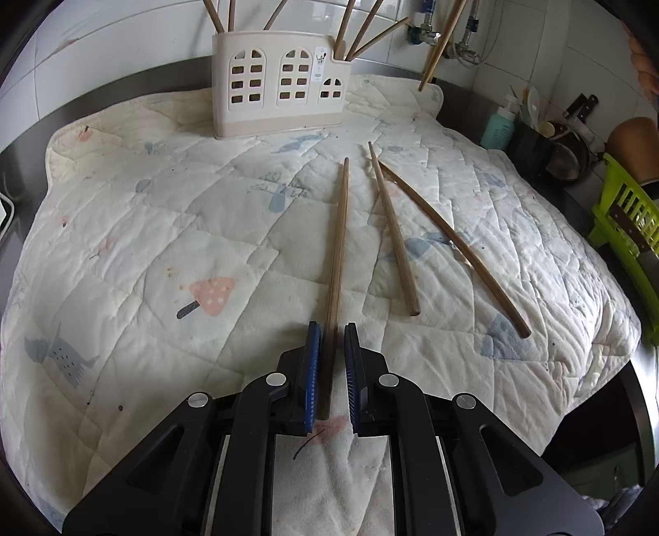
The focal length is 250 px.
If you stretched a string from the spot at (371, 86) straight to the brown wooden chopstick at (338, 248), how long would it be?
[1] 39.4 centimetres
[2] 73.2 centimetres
1
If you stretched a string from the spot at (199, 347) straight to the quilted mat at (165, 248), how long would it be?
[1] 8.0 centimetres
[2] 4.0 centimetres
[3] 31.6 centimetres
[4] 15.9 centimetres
1
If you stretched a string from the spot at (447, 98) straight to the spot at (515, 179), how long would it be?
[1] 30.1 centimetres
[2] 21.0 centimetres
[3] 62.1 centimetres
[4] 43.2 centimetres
1
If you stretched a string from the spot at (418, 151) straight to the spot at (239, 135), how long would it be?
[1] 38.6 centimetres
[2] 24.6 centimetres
2
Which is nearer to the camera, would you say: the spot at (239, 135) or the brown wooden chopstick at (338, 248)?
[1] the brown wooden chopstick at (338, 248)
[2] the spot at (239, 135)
1
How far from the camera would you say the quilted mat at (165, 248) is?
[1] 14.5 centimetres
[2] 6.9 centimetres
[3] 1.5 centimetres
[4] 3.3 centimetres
1
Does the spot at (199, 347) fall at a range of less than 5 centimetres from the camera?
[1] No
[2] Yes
1
